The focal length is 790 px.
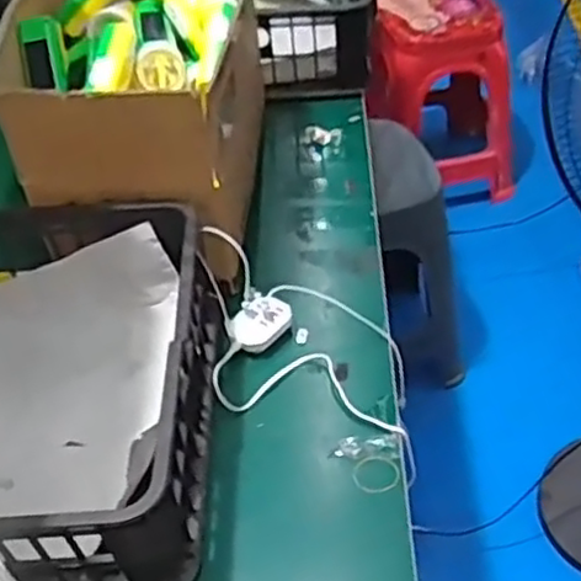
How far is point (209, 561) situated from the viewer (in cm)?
70.1

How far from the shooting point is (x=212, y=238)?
919mm

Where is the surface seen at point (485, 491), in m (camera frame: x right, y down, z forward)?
(0.387, 0.397, 1.498)

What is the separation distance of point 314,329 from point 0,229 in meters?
0.350

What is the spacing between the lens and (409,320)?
1622mm

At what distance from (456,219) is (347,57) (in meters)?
1.013

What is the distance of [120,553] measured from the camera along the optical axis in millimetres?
637

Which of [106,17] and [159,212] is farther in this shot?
[106,17]

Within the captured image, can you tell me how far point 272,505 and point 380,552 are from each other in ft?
0.386

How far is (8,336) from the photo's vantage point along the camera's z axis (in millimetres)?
921

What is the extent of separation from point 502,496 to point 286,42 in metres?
0.916

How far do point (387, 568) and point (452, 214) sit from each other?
1.607 m

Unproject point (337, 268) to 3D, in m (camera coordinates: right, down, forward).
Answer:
(0.062, -0.023, 1.021)

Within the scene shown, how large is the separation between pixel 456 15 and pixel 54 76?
1.263 m

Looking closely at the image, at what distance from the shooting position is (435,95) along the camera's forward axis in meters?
2.383

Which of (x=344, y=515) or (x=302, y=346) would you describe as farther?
(x=302, y=346)

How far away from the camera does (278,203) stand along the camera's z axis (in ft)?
3.781

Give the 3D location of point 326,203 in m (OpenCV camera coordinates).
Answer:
(0.053, -0.110, 1.108)

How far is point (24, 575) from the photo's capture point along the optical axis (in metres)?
0.670

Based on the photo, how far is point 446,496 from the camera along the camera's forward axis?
1.455m

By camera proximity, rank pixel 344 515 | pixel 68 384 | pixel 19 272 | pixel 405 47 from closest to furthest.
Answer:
pixel 344 515
pixel 68 384
pixel 19 272
pixel 405 47

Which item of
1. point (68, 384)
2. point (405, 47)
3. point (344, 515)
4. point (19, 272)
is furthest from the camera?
point (405, 47)

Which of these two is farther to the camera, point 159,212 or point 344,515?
point 159,212
